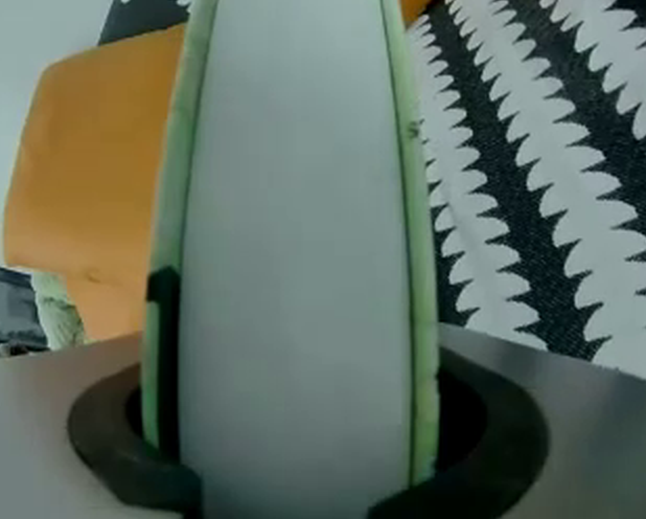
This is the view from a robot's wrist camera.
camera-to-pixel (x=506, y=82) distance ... 17.3 cm
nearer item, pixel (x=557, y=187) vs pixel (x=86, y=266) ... pixel (x=557, y=187)
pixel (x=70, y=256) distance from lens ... 34.3 cm
